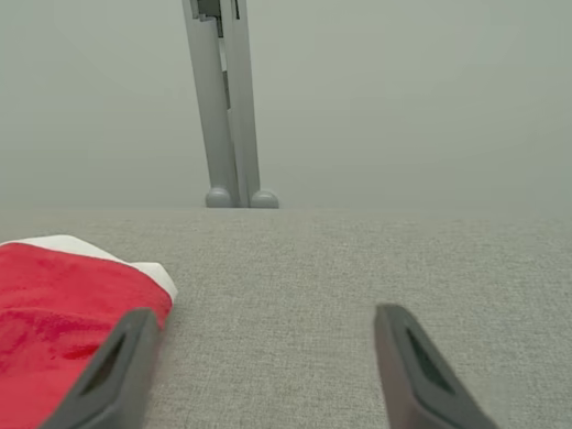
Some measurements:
the spot at (349, 364) z-depth: 29.0 centimetres
the spot at (248, 333) z-depth: 31.5 centimetres
the spot at (267, 190) z-depth: 78.6 centimetres
the spot at (361, 427) z-depth: 25.3 centimetres
the spot at (490, 37) z-depth: 65.3 centimetres
the spot at (146, 246) z-depth: 41.5 centimetres
the spot at (382, 275) camera range: 36.7 centimetres
Euclidean the spot at (349, 364)–the spot at (146, 246): 19.7 centimetres
